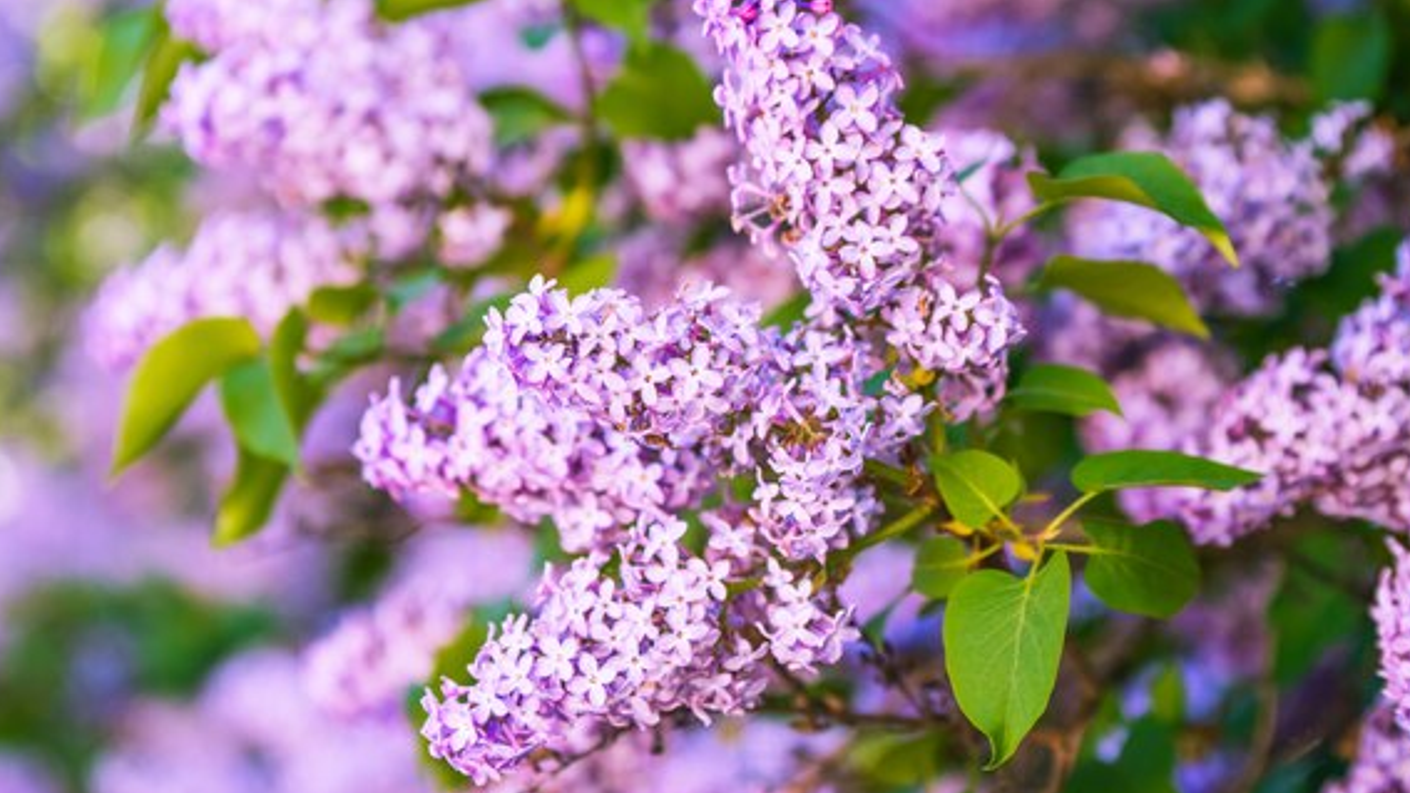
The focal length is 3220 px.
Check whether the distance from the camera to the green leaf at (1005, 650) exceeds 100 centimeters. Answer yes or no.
no
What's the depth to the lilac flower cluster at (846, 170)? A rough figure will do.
74 centimeters
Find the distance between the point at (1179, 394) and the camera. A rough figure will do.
96 centimeters
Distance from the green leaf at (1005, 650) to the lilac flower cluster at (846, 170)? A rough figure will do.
12 centimeters
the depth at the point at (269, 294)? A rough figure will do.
98 centimeters
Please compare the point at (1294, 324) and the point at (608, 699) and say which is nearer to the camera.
the point at (608, 699)
